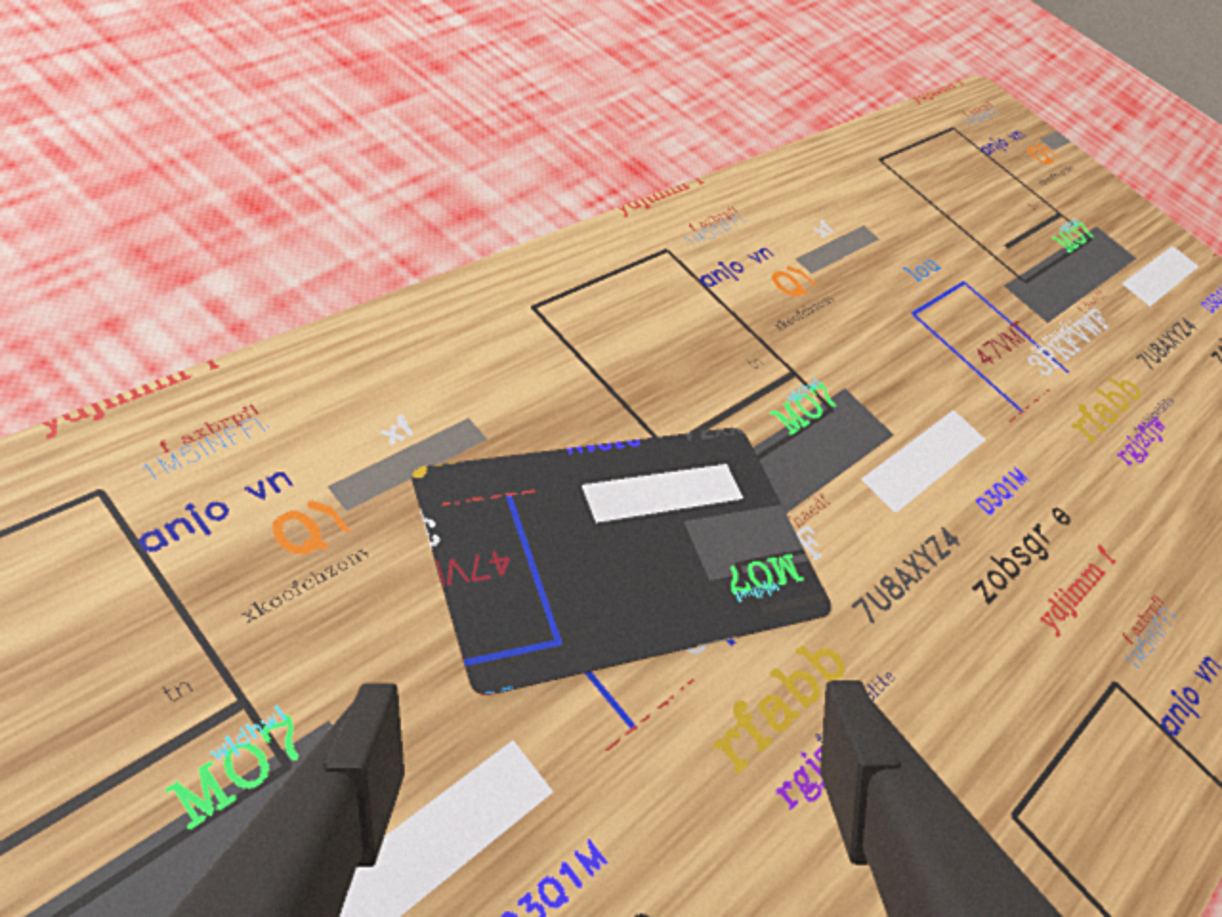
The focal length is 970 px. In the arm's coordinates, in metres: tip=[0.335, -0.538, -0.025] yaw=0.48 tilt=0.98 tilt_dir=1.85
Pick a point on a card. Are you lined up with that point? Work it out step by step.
Card: at (611, 554)
Going straight down, the gripper lands at: (542, 820)
Error right in the image ≈ 0.013 m
Error up in the image ≈ 0.057 m
Image right, in the arm's axes = (cos(yaw), sin(yaw)) = (cos(0.48), sin(0.48)) = (0.887, 0.462)
Image up, in the arm's axes = (-sin(yaw), cos(yaw)) = (-0.462, 0.887)
Move = error right * image right + error up * image up = 0.013 * (0.887, 0.462) + 0.057 * (-0.462, 0.887) = (-0.015, 0.057) m
Goal = tip + move = (0.335, -0.538) + (-0.015, 0.057) = (0.320, -0.481) m
Distance to move = sqrt((-0.015)^2 + 0.057^2) = 0.059 m
Lined up (within 0.02 m)? 0.059 >= 0.02, so no
